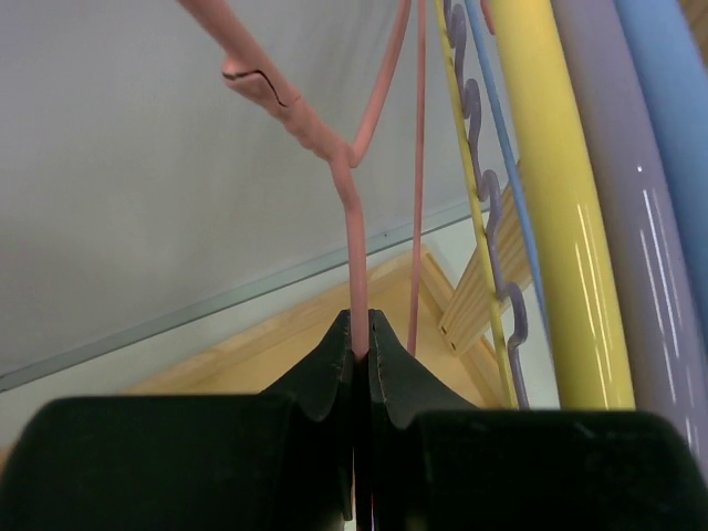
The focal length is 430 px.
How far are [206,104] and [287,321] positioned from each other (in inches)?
10.69

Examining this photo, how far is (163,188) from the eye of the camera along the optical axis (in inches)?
16.25

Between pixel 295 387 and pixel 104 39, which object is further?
pixel 104 39

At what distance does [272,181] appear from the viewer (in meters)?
0.465

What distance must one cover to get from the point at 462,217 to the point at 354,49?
0.335 m

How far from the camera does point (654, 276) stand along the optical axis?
0.090m

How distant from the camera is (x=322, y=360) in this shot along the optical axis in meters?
0.098

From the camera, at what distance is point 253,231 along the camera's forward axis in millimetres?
526

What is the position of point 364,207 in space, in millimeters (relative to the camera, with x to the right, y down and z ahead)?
(6, -78, 572)

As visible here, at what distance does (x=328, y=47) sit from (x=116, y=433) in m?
0.375

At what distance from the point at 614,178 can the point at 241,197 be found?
0.418 m

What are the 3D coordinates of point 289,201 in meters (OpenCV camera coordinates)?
(-0.082, -0.075, 0.504)

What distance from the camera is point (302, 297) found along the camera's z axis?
0.603 m

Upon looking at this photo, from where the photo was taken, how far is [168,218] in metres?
0.452

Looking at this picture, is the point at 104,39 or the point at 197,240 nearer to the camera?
the point at 104,39

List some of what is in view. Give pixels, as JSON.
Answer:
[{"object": "pink hanger", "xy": [354, 221]}, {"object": "yellow hanger", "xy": [542, 221]}]

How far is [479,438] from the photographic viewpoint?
3.1cm

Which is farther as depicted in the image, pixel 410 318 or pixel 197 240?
pixel 410 318
